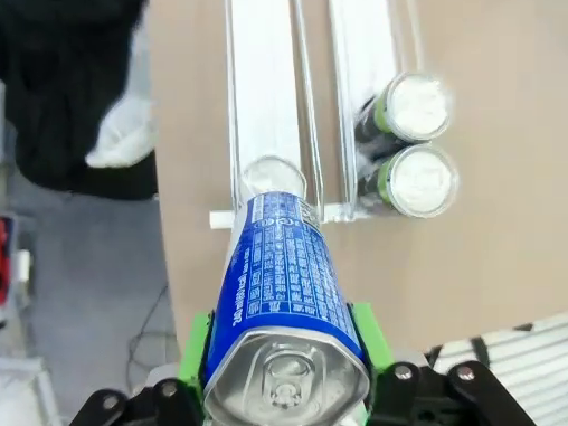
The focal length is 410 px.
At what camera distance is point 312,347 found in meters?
0.112

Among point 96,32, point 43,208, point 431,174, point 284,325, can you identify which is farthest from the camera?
point 43,208

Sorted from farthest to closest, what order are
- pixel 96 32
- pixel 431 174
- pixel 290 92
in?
pixel 96 32
pixel 290 92
pixel 431 174

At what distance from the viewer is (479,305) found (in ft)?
1.466

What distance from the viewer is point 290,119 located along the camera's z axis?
0.431 metres

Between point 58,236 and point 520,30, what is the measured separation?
1.478 metres

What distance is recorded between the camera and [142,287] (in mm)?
1327

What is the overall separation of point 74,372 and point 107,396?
5.011 feet

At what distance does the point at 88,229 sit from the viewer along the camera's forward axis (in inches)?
52.21

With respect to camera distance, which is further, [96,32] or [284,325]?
[96,32]

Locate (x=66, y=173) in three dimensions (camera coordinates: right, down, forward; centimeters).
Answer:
(-52.4, -9.3, 88.2)

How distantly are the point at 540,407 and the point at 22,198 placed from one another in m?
1.694

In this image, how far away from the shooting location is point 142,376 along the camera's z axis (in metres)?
1.322

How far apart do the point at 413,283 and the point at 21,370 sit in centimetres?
156.4

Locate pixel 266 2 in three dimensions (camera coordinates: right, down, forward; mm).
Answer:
(-18, -242, 425)

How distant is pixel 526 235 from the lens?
1.463 feet

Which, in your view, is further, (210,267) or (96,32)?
(96,32)

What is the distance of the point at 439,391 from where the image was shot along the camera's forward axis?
102 millimetres

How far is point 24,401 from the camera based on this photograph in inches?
47.19

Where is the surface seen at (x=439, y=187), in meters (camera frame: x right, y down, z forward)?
(0.120, -0.019, 0.295)

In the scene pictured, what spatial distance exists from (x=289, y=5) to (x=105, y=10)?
0.524 m

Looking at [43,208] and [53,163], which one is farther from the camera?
[43,208]

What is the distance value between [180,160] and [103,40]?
23.60 inches
